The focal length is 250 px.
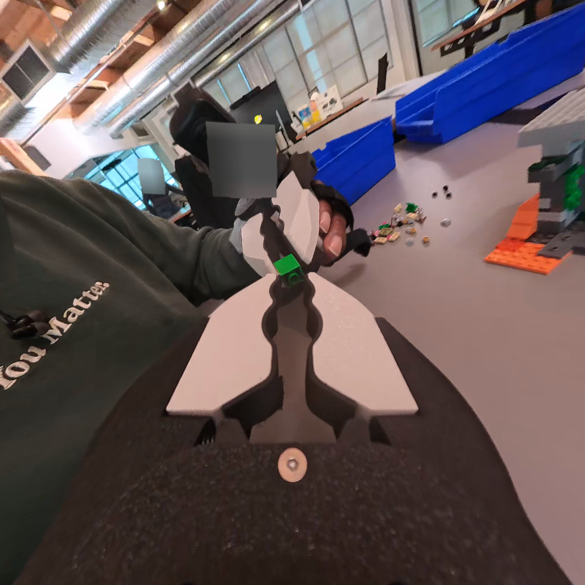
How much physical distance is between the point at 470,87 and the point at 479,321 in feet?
1.76

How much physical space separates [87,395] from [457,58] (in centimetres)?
676.6

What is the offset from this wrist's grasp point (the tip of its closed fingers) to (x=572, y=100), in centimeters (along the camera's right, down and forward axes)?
(22.2, -14.4, 5.0)

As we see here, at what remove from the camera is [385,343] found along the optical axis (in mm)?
83

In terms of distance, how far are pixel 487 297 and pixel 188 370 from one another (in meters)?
0.24

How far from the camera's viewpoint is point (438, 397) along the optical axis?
0.07 meters

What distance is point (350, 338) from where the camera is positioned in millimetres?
85

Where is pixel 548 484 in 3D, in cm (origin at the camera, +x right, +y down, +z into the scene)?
(12.4, 9.3, 11.9)

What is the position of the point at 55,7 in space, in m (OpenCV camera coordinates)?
(-2.671, -3.206, 2.763)

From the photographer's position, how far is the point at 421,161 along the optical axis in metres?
0.52

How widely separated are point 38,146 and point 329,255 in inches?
253.29

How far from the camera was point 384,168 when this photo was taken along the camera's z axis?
1.791 feet

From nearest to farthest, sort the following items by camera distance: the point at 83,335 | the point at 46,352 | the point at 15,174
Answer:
the point at 46,352 < the point at 83,335 < the point at 15,174

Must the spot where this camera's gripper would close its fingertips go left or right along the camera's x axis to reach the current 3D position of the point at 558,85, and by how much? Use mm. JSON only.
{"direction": "right", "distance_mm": 517}

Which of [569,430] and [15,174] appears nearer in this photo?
[569,430]

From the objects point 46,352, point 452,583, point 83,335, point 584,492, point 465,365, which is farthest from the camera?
point 83,335

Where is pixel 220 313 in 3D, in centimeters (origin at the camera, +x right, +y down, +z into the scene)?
(-2.8, 0.8, 9.7)

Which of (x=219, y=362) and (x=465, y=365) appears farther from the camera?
(x=465, y=365)

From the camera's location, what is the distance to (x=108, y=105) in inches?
175.86

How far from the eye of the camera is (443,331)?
0.20m

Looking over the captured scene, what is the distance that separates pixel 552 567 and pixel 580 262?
252 millimetres

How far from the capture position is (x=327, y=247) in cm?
17.7

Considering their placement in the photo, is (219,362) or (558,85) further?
(558,85)

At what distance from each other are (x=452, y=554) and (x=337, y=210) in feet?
0.61

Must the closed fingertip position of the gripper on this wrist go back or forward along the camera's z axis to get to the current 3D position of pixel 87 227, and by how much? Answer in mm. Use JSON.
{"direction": "forward", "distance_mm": 161}

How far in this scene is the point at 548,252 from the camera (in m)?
0.21

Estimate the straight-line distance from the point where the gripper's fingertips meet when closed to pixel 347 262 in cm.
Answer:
23.2
